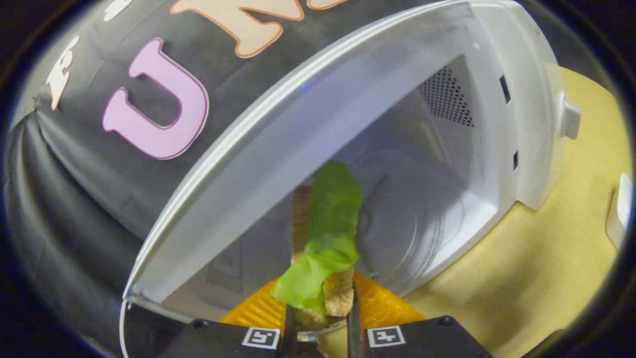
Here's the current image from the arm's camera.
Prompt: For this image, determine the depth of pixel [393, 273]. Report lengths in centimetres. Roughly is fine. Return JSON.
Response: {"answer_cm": 19}

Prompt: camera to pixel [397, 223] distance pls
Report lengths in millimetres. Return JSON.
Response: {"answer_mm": 223}

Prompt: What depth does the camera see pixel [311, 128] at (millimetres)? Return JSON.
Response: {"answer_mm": 73}

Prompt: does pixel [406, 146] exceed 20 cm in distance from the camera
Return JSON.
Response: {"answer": true}

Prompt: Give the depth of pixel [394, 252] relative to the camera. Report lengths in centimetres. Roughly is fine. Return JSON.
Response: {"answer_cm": 20}

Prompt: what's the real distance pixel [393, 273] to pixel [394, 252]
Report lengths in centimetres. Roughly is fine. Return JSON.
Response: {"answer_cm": 3}

